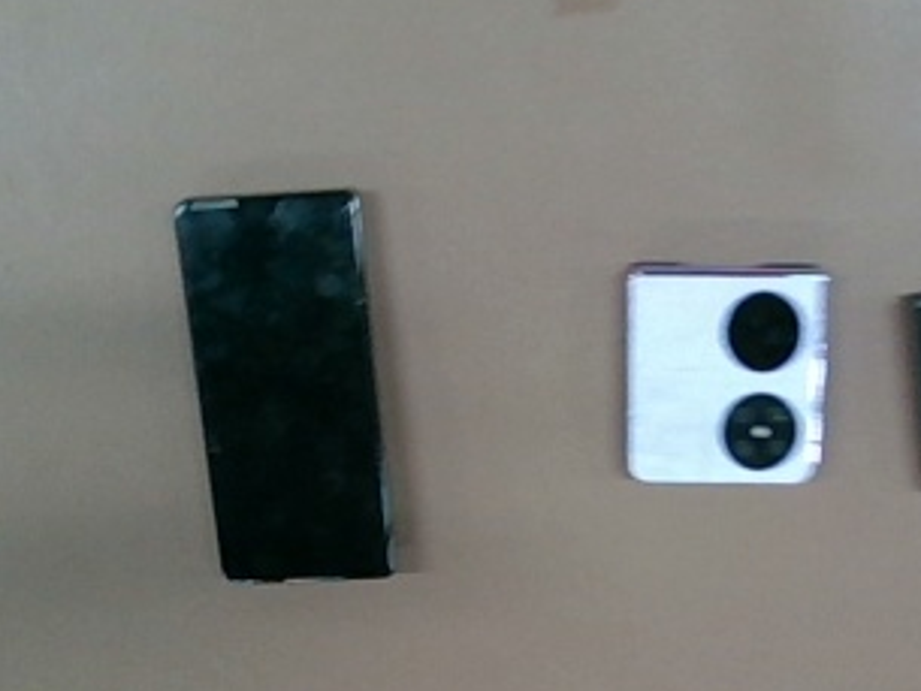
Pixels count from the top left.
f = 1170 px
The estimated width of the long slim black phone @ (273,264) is 7.1 cm.
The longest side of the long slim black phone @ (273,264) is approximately 15.3 cm.
